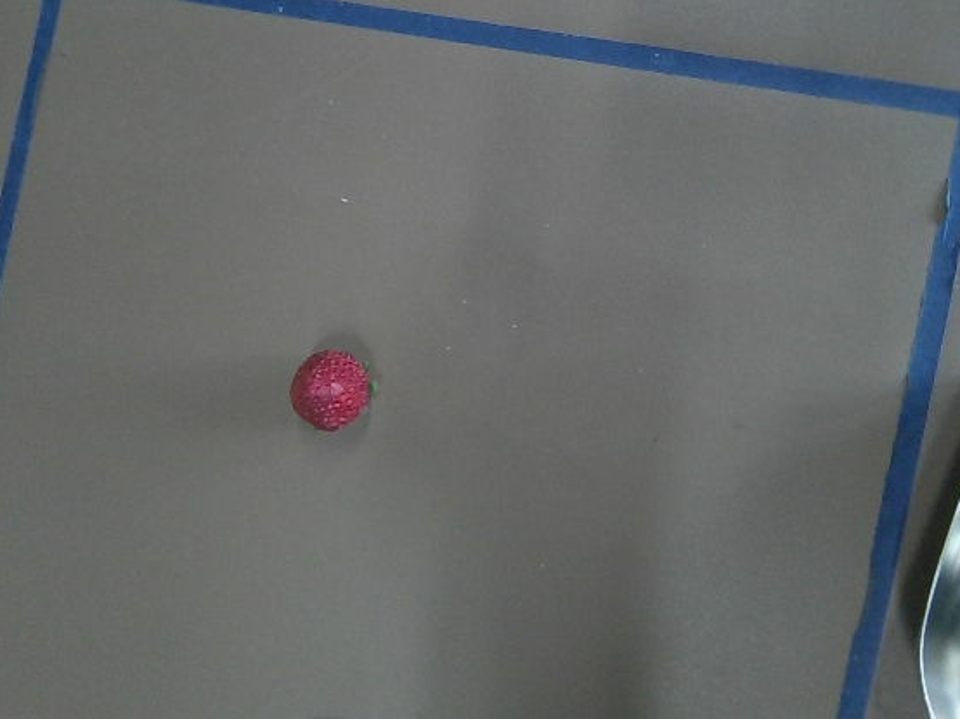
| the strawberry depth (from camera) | 313 millimeters |
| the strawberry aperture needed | 29 millimeters |
